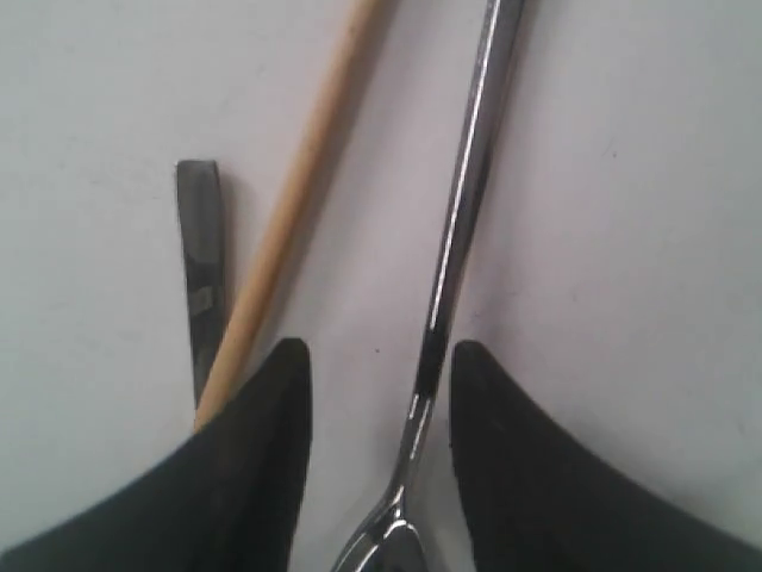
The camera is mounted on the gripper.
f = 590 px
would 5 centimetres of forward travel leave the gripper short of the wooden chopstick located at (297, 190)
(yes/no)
No
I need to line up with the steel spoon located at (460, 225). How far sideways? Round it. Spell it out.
Two centimetres to the right
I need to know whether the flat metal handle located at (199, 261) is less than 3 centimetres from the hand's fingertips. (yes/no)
No
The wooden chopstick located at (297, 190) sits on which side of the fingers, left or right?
Left
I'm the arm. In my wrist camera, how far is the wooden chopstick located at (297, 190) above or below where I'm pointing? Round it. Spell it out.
Four centimetres up
